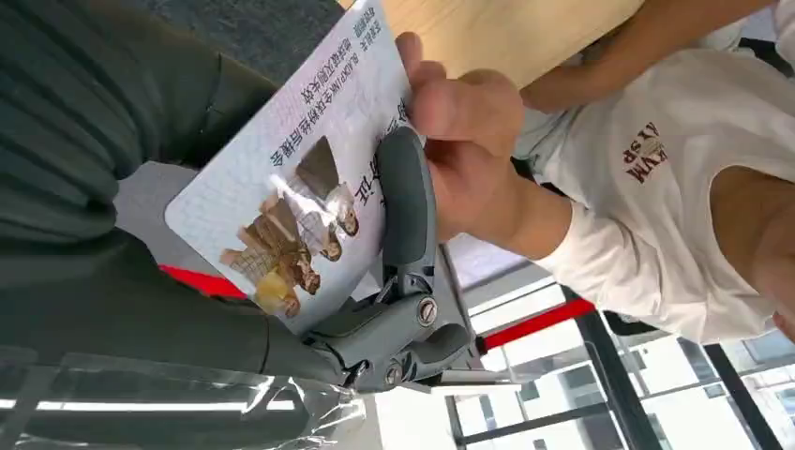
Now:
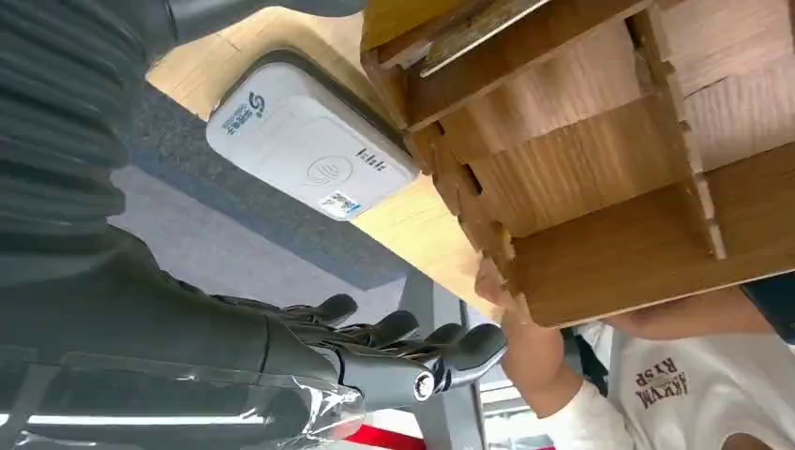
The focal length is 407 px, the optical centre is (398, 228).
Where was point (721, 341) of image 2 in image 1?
[700, 87]
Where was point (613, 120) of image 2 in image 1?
out of view
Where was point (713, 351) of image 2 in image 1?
[693, 100]
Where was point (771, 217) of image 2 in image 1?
out of view
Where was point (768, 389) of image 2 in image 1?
[753, 111]
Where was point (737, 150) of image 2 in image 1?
out of view
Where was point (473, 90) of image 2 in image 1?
out of view
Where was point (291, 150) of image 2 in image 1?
out of view
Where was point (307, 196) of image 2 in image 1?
out of view
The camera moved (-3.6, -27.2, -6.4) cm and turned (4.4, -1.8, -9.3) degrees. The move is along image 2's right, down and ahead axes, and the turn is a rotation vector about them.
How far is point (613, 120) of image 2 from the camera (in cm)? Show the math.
In image 1: out of view, so can't triangulate
Depth by eye ≈ 21.2 cm
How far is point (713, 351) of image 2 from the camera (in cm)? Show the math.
In image 1: (693, 100)
Lens distortion: small
Corrected for the turn = (693, 100) rotated by (-4.4, 1.8, 9.3) degrees = (722, 181)
Disparity in y = 181 − 351 = -170 px
Pixels from centre = 181 − 228 = -47 px
Depth = (focal length × move down − pixels from centre × move ahead) / disparity = (407 × (-27.2) − (-47) × (-6.4)) / (-170) = (-11070.4 − 300.8) / (-170) = -11371.2 / (-170) = 66.9 cm
